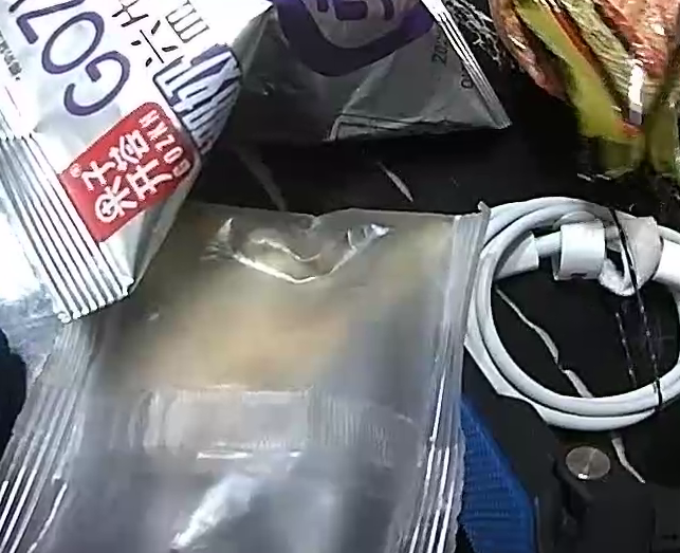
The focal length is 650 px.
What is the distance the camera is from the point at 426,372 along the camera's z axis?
116 millimetres

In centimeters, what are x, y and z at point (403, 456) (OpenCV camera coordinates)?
(1.2, 3.2, 11.2)

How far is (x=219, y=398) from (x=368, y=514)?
1.34 inches

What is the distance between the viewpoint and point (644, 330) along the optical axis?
145mm

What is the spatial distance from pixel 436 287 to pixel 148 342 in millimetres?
55

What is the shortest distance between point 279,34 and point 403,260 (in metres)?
0.049

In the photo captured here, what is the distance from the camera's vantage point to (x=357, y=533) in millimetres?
110

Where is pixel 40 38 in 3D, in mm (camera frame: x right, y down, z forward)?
(-48, -38, 92)

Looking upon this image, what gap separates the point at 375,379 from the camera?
0.115 meters

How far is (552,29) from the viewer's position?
12.4 cm

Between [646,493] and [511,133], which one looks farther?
[511,133]

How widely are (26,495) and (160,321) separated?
0.041m

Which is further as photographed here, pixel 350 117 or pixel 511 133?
pixel 511 133

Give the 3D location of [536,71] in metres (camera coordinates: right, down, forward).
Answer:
(0.043, -0.041, 0.129)

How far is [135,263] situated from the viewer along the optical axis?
92mm

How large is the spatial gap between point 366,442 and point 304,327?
0.080 ft

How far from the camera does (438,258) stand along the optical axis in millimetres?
128

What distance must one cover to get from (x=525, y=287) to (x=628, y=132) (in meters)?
0.042

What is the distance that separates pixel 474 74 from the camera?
145 millimetres

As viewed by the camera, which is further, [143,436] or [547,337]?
[547,337]

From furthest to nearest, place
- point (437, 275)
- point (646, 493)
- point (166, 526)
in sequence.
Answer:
point (437, 275) → point (166, 526) → point (646, 493)

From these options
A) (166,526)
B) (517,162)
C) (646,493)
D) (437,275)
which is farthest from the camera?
(517,162)

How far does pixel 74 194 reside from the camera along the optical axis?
9.1 cm
